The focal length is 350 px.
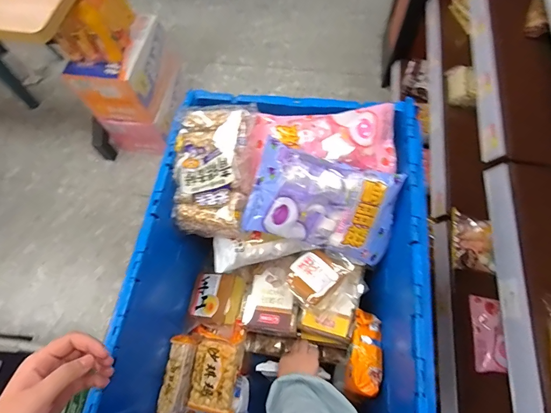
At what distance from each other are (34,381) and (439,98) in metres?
1.196

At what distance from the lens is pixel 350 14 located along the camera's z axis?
85.52 inches

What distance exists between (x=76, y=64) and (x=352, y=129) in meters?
1.180

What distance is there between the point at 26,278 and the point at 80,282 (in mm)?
235

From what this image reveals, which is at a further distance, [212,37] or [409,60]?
[212,37]

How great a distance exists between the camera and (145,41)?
51.77 inches

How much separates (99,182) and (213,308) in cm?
125.0

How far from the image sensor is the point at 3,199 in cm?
164.4

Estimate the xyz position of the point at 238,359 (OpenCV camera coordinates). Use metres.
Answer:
(-0.065, 0.270, 0.614)

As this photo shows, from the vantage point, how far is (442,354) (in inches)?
32.22

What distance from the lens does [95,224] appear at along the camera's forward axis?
1520 millimetres

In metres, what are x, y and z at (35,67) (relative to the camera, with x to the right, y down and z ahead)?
(-1.349, -0.781, 1.955)

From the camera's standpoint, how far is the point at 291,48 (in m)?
1.855

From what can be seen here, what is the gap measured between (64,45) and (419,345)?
4.622 feet

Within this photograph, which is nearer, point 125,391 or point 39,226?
point 125,391

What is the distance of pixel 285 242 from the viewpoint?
0.584 metres

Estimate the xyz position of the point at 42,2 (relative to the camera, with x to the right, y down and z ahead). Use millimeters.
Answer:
(-687, -600, 1025)

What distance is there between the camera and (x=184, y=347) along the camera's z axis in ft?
1.975

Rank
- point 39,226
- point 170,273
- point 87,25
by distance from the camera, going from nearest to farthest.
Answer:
1. point 170,273
2. point 87,25
3. point 39,226

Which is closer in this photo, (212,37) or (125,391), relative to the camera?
(125,391)

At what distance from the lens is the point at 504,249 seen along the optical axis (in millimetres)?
614

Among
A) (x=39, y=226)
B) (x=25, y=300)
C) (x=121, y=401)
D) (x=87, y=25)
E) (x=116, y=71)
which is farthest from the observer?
(x=39, y=226)

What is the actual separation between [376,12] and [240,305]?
208.8cm
